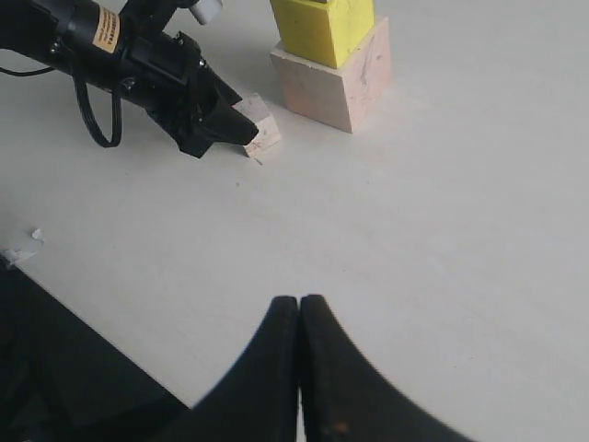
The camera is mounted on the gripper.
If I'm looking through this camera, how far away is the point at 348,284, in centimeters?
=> From the viewpoint of this photo, the point at 348,284 is 37.6 cm away.
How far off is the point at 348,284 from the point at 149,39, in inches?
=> Measured point to point, the point at 149,39 and the point at 348,284 are 9.8 in apart.
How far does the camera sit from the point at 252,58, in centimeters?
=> Relative to the camera, the point at 252,58 sits at a depth of 54.4 cm.
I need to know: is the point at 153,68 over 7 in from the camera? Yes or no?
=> Yes.
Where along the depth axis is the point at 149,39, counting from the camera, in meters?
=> The point at 149,39 is at a depth of 0.346 m.
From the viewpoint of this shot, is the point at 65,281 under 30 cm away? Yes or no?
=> No.
